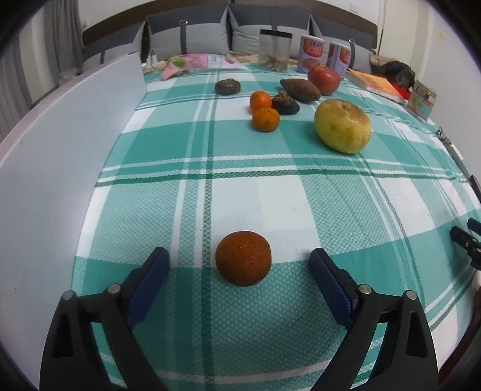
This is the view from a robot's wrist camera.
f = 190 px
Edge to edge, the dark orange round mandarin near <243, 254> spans 3 centimeters.
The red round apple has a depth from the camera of 27 centimeters.
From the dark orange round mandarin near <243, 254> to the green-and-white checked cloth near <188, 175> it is 10 centimeters.
